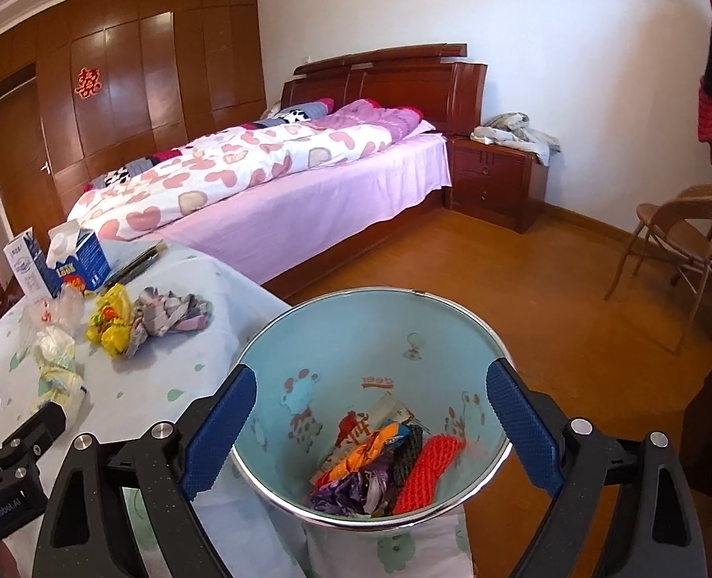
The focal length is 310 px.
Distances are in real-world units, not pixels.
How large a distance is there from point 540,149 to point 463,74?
2.194ft

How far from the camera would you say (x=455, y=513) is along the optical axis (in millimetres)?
301

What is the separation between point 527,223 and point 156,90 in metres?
3.609

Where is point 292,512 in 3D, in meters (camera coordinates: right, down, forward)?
(-0.038, 0.128, 0.145)

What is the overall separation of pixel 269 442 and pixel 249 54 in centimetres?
408.5

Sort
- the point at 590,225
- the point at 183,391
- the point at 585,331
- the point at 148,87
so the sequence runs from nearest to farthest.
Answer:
the point at 183,391
the point at 585,331
the point at 590,225
the point at 148,87

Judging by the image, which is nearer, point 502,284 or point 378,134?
point 502,284

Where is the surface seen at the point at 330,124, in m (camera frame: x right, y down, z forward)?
(-0.158, -0.956, 1.651)

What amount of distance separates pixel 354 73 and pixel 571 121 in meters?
1.658

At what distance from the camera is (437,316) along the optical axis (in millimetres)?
292

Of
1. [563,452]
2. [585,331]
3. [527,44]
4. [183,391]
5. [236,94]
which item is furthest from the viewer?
[236,94]

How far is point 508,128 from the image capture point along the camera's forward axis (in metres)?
1.478

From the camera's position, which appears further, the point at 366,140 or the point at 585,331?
the point at 366,140

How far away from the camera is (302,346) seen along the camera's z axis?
311 mm

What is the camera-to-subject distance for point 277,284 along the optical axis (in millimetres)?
1230

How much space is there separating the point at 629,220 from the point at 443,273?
131.1 cm

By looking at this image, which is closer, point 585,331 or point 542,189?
point 585,331

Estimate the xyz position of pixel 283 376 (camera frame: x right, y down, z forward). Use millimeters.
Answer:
(-72, 87, 300)

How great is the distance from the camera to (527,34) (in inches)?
47.16

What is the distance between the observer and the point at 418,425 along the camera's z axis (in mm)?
356

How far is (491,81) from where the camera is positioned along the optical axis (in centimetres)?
155.7

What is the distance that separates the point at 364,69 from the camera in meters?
2.021

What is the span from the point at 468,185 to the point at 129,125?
325.0 centimetres
